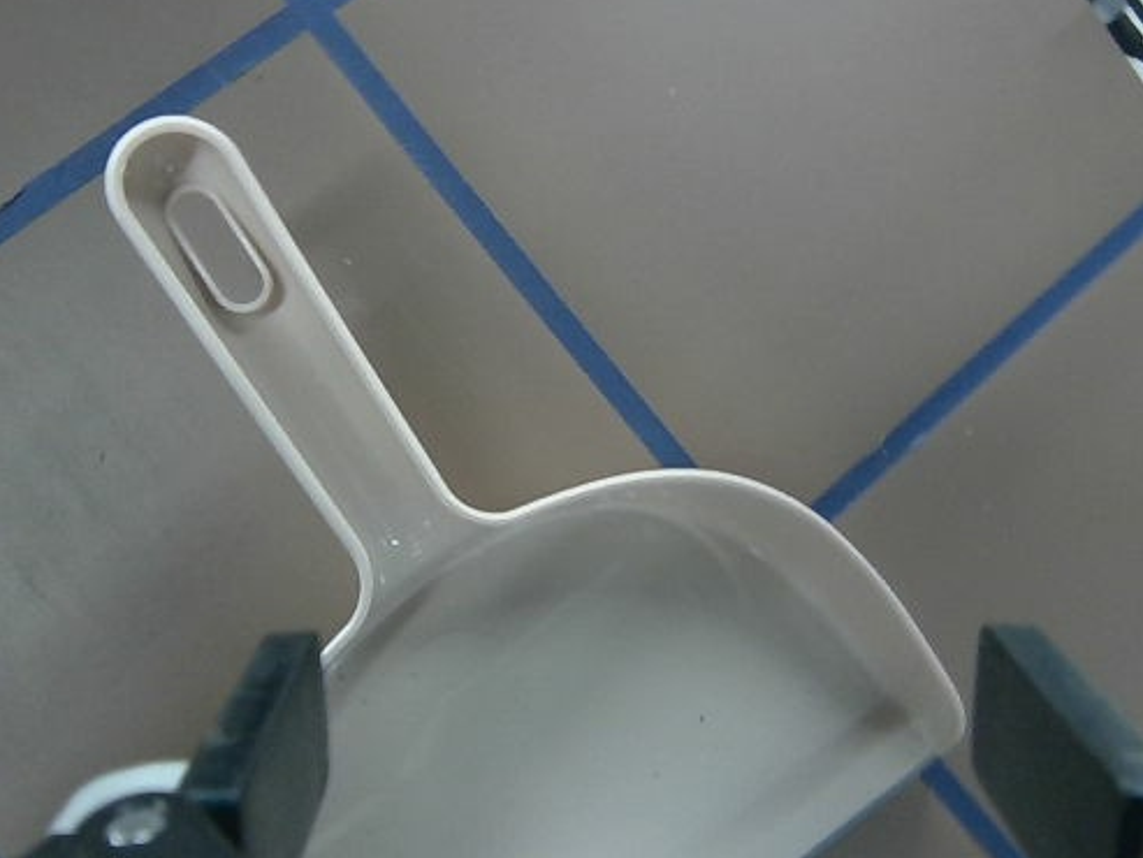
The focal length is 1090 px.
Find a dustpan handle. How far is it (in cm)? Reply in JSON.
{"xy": [188, 202], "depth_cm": 33.6}
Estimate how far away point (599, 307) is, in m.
0.361
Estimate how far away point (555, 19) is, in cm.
36.5
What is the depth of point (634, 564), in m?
0.355
